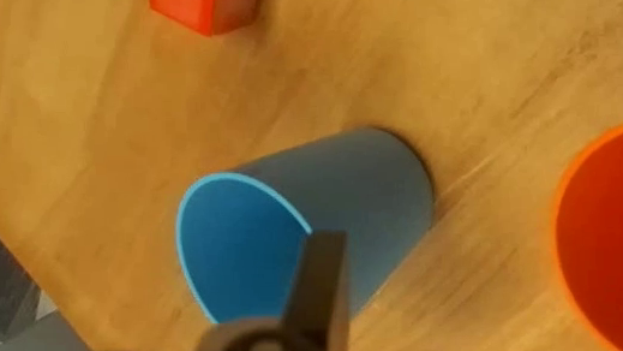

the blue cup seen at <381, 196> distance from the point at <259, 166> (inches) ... 1.9
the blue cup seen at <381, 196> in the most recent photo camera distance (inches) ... 13.0
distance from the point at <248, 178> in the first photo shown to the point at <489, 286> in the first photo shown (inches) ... 4.7
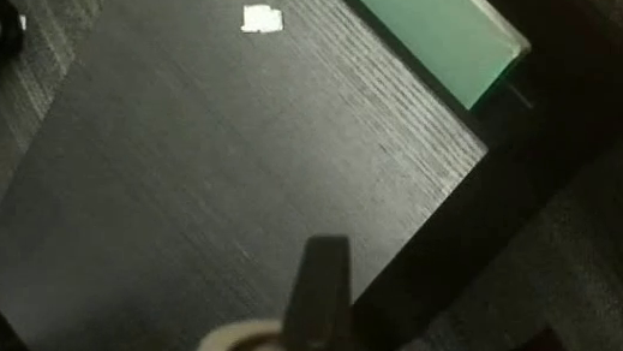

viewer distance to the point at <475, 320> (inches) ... 45.1
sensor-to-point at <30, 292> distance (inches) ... 34.0
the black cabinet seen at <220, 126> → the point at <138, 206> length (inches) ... 4.7
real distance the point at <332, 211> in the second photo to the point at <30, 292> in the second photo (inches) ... 14.4
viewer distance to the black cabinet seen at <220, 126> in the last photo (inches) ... 26.9
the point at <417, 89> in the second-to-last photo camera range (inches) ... 13.7
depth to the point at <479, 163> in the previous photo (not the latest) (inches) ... 13.5
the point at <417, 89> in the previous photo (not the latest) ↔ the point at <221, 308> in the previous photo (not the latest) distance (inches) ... 4.5
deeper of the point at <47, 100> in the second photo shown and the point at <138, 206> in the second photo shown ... point at <47, 100> in the second photo shown
